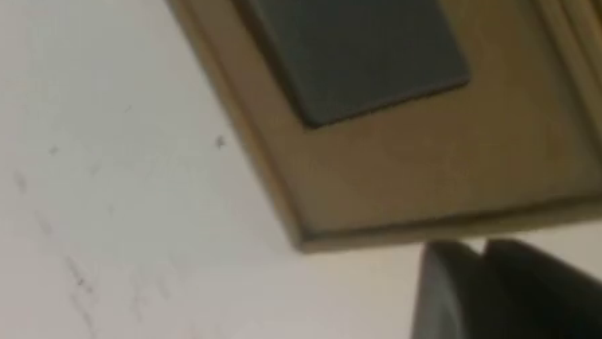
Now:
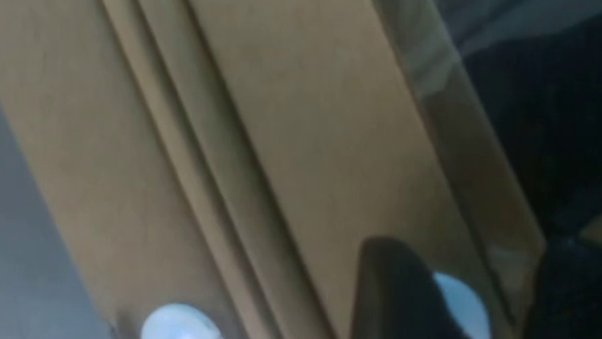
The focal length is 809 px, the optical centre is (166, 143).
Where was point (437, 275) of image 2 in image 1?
on the gripper
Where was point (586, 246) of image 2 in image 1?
on the gripper
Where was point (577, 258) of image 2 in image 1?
on the gripper
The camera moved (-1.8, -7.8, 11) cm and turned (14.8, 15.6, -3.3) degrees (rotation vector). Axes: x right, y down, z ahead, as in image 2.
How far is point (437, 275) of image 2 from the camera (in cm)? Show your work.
Same point in image 1: it moves with the camera, so can't triangulate
Estimated depth ≈ 12.6 cm
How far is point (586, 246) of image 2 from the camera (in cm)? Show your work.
Same point in image 1: it moves with the camera, so can't triangulate
Estimated depth ≈ 11.1 cm
